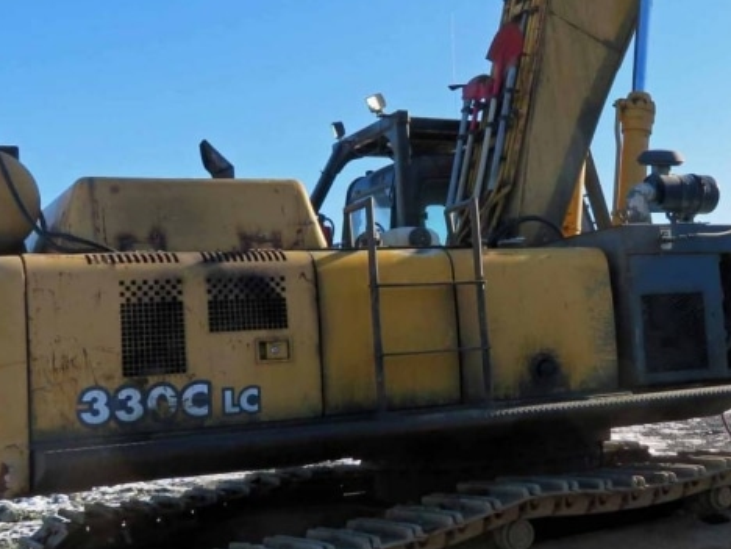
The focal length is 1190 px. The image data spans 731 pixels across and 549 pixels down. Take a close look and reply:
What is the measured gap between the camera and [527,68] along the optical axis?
6.84 meters

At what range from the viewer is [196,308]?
16.6 feet

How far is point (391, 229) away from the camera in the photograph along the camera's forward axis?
692cm

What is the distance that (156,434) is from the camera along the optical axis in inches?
194

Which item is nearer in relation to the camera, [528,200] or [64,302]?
[64,302]

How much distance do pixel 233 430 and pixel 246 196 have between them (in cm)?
114

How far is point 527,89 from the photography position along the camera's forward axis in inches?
268

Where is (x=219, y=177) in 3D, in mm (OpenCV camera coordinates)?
(-685, -463, 5795)

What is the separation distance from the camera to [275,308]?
17.0 ft

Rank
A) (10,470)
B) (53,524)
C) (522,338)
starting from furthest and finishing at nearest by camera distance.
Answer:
1. (53,524)
2. (522,338)
3. (10,470)

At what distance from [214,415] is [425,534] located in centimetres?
99

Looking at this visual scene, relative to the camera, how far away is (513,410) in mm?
5353

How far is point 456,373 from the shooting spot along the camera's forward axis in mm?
5458

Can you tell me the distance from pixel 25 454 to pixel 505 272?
2230 millimetres

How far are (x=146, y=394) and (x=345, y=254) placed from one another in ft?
3.55

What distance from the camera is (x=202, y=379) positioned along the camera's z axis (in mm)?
5038

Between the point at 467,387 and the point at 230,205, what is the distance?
4.47 ft

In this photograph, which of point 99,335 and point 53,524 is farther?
point 53,524

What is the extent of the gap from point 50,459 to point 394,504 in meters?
2.36

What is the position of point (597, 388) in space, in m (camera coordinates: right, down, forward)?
(1.13, 0.56, 5.76)

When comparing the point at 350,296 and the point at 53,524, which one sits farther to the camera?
the point at 53,524

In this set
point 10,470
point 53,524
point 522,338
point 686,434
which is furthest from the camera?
point 686,434

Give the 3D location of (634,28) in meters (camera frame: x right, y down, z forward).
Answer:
(1.65, -1.51, 7.13)
